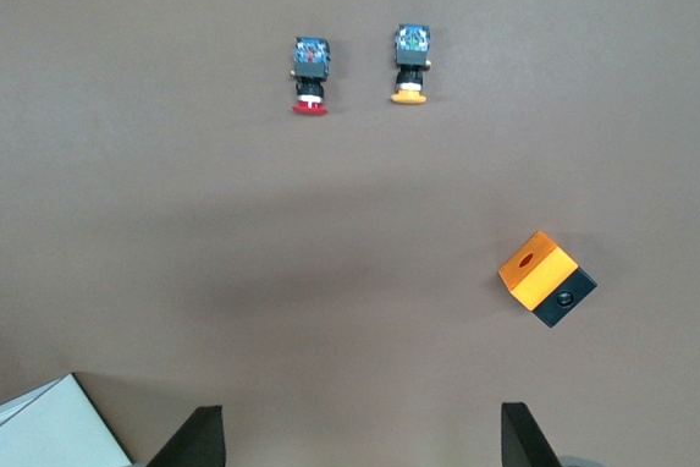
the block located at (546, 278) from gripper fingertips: 39.1 centimetres
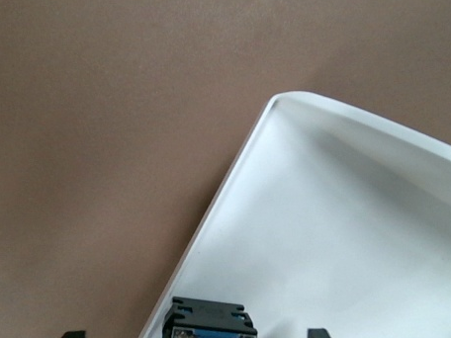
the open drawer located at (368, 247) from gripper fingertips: 8.7 centimetres
